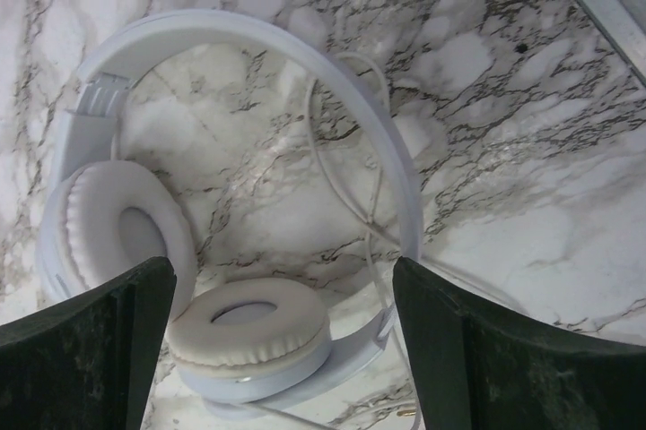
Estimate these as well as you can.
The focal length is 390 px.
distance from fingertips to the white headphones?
From the fingertips, the distance to the white headphones comes to 4.8 cm.
